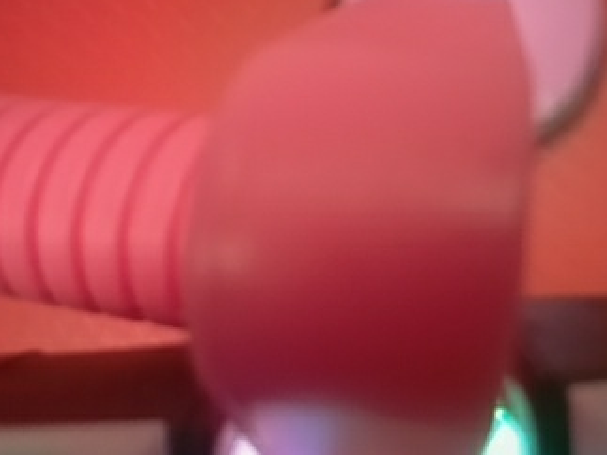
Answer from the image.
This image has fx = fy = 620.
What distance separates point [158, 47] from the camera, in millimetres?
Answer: 227mm
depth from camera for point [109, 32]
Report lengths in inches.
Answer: 9.1in
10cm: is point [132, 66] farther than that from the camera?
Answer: yes
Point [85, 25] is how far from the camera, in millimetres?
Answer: 232mm
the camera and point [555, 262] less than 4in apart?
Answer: no
